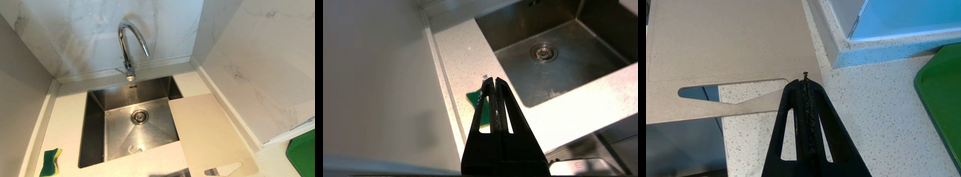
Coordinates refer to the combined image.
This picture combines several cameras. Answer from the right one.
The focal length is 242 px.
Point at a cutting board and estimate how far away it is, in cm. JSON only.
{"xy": [727, 24], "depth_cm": 35.7}
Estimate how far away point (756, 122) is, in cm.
29.8
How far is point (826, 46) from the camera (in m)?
0.343
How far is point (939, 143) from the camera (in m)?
0.297
